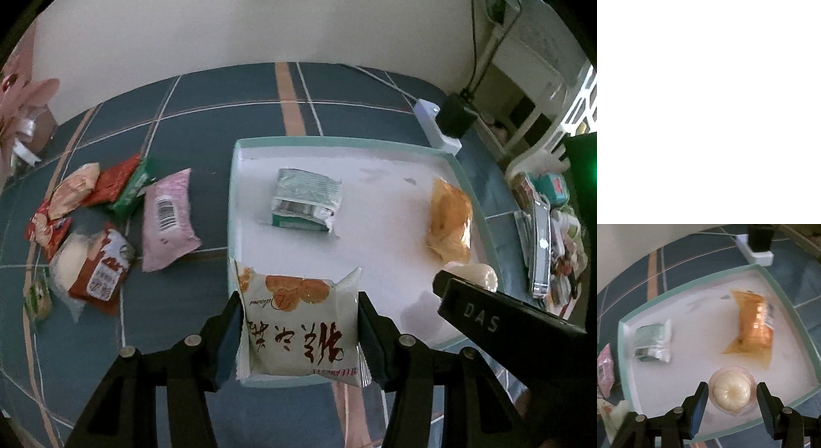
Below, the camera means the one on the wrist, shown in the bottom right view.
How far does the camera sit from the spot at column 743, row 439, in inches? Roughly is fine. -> I'd estimate 6 in.
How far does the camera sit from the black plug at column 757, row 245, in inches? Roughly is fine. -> I'd estimate 8 in.
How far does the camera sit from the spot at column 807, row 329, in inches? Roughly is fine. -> I'd estimate 7 in.
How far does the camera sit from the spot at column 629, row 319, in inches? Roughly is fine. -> I'd estimate 9 in.
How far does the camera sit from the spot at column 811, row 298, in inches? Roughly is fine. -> I'd estimate 8 in.
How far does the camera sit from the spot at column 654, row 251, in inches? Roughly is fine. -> I'd estimate 14 in.
